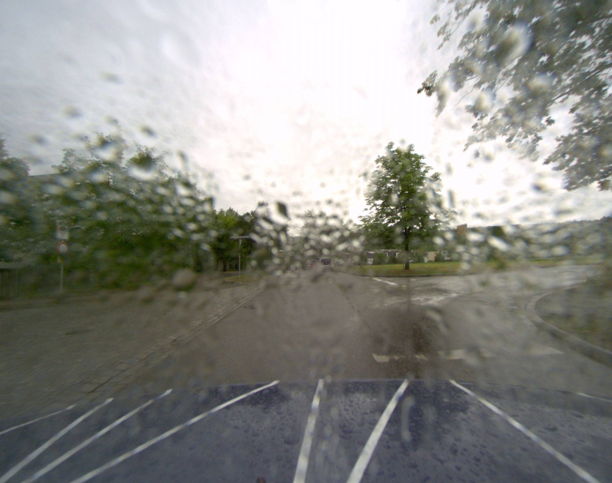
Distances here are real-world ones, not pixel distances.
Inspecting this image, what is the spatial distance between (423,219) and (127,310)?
1563cm

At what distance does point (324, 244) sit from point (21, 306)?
1257 inches

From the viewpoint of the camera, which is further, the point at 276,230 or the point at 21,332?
the point at 276,230

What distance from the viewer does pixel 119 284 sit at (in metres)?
15.2

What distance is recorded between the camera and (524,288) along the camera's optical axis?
30.0ft

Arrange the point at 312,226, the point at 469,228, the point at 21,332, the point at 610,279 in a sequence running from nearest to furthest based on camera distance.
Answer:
the point at 21,332 < the point at 610,279 < the point at 469,228 < the point at 312,226

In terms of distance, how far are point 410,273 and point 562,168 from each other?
12.3m

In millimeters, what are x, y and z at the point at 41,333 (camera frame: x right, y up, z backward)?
(-6063, -2132, -6195)

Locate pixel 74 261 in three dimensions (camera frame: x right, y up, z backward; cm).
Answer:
(-1246, -109, -1460)

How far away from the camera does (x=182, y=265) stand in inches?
748

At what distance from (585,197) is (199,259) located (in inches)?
1001

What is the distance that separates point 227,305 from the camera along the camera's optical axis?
8647mm

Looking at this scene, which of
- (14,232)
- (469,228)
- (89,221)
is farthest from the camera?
(14,232)

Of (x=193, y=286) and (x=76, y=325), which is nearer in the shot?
(x=76, y=325)

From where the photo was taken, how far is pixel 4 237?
16312mm

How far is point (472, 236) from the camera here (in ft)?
47.4

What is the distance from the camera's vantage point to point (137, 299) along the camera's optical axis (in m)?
12.1

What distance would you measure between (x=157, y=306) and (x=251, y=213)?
57.1ft

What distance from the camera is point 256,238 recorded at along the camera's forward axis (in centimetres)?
2308

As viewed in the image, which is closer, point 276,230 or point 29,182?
point 29,182

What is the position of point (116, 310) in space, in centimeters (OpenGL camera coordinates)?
(-670, -246, -945)

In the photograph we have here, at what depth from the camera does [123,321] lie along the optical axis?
7.11m

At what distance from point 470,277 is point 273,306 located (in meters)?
11.5
